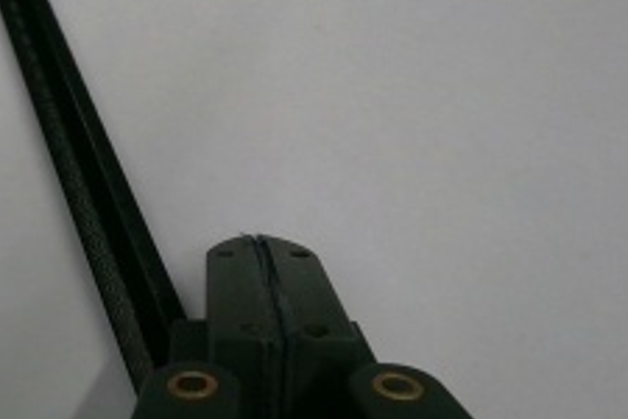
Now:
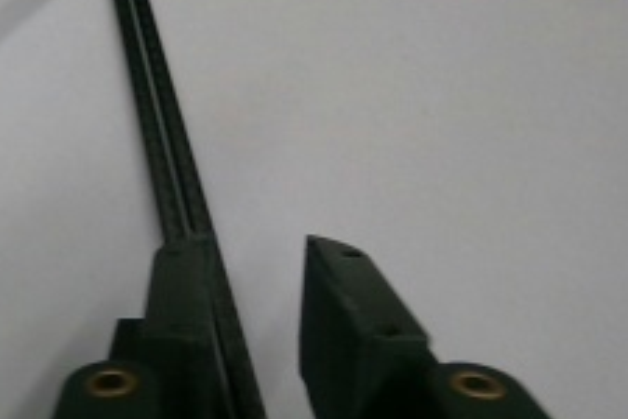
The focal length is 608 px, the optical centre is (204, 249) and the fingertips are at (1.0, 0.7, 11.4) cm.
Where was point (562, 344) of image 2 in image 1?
[476, 301]
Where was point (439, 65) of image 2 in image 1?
out of view
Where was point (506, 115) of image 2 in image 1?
[417, 27]
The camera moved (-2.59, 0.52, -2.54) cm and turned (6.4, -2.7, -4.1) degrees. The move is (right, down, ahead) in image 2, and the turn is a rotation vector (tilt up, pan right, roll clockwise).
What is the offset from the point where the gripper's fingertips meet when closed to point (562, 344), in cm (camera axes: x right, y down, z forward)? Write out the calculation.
Match in image 1: (476, 301)
Lens distortion: small
With the camera's turn undone = (476, 301) rotated by (-6.4, 2.7, 4.1) degrees = (509, 394)
Parallax in x = 509 - 562 = -53 px
Pixels from centre = 509 - 204 = 305 px
Depth = (focal length × move right - pixels from centre × move ahead) / parallax = (608 × (-2.59) - 305 × (-2.54)) / (-53) = (-1574.72 - (-774.7)) / (-53) = -800.02 / (-53) = 15.1 cm
Right of the camera = (x - centre x) × depth / focal length = (562 - 204) × 15.1 / 608 = 8.9 cm
Down from the camera = (y - centre y) × depth / focal length = (344 - 249) × 15.1 / 608 = 2.4 cm
Offset = (right, down, depth) - fingertips = (8.9, 2.4, 15.1) - (1.0, 0.7, 11.4) = (7.9, 1.7, 3.7) cm
Would the fingertips close on that exact spot? no
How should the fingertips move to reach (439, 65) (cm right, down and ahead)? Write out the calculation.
Match in image 1: out of view, so can't triangulate
Estimated depth ≈ 18.4 cm
Right of the camera = (x - centre x) × depth / focal length = (439 - 204) × 18.4 / 608 = 7.1 cm
Down from the camera = (y - centre y) × depth / focal length = (65 - 249) × 18.4 / 608 = -5.6 cm
Offset = (right, down, depth) - fingertips = (7.1, -5.6, 18.4) - (1.0, 0.7, 11.4) = (6.1, -6.3, 7.0) cm
Would the fingertips close on that exact spot? no
